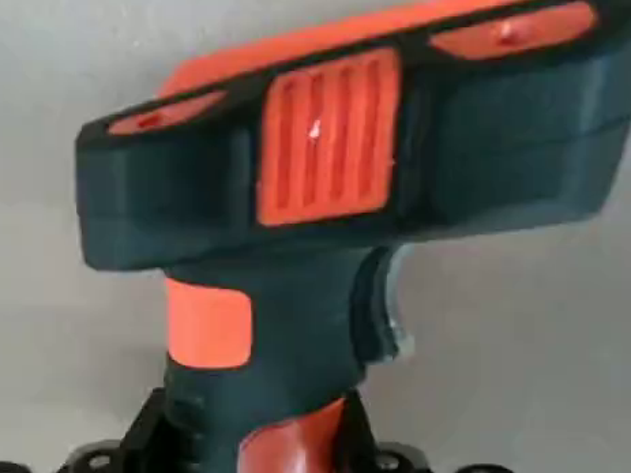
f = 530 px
**Question:** Depth-wise, pixel (560, 29) or pixel (141, 38): which comes first?
**Answer:** It looks like pixel (560, 29) is nearer.

**Question:** So how far away from us is pixel (453, 267) in this picture?
**Answer:** Estimated at 16 centimeters.

**Question:** Of pixel (187, 410) and pixel (474, 340), which one is farther from the camera?
**Answer:** Probably pixel (474, 340).

**Question:** Which is closer to the camera if you compare pixel (627, 169) and pixel (447, 64)?
**Answer:** Pixel (447, 64) is in front.

**Question:** What is the direct line distance between pixel (560, 29) and pixel (453, 267)?
**Answer:** Best guess: 10 centimeters.

